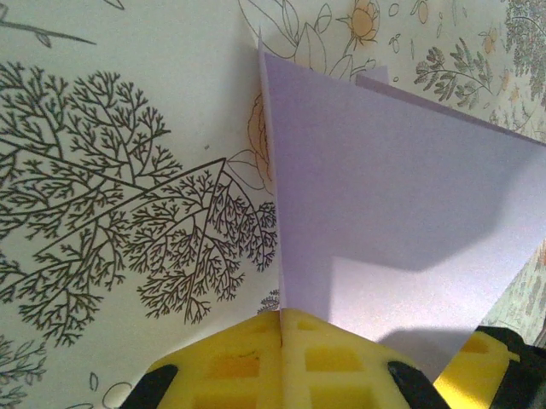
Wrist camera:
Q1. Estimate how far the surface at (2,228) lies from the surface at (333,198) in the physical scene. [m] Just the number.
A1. 0.088

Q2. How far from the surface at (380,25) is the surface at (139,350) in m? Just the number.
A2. 0.144

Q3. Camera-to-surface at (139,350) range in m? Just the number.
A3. 0.086

